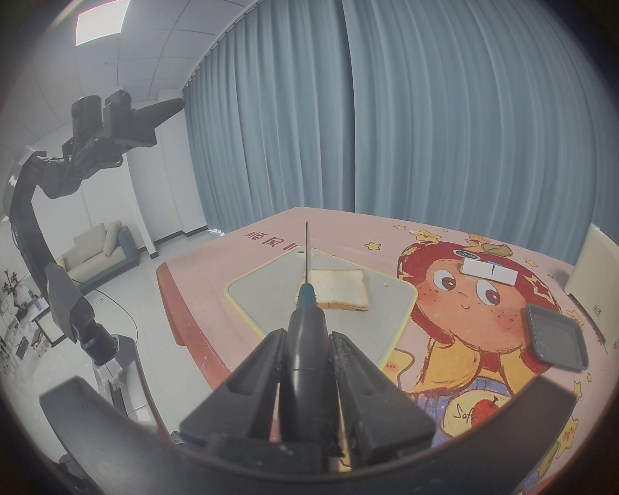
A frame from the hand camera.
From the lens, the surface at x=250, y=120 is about 132.5 cm away.
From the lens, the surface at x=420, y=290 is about 22.4 cm away.
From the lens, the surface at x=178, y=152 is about 227.2 cm away.
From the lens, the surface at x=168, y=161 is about 221.8 cm away.
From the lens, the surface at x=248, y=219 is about 201.6 cm away.
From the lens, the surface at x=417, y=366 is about 12.9 cm away.
